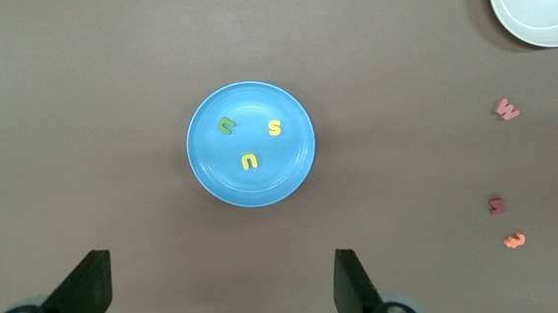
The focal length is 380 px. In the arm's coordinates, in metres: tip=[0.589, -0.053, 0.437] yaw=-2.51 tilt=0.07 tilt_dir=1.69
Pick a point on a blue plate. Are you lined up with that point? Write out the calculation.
Blue plate: pixel (250, 142)
Spot straight below the gripper: (250, 113)
Offset right in the picture ≈ -0.001 m
Offset up in the picture ≈ -0.046 m
Picture right, in the arm's axes = (cos(yaw), sin(yaw)) = (cos(-2.51), sin(-2.51)) = (-0.807, -0.590)
Picture up, in the arm's axes = (-sin(yaw), cos(yaw)) = (0.590, -0.807)
Move = offset right · picture right + offset up · picture up = -0.001 · (-0.807, -0.590) + (-0.046) · (0.590, -0.807) = (-0.026, 0.038) m
Goal = tip + move = (0.589, -0.053) + (-0.026, 0.038) = (0.563, -0.015) m
Length of the move = √((-0.026)² + 0.038²) = 0.046 m
Lined up (within 0.02 m)? 0.046 ≥ 0.02, so no
